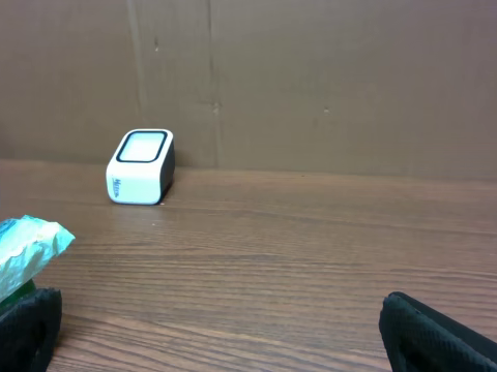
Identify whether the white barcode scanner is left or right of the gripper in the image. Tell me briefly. Left, as far as I can tell.
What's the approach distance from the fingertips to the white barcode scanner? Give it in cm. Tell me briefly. 40 cm forward.
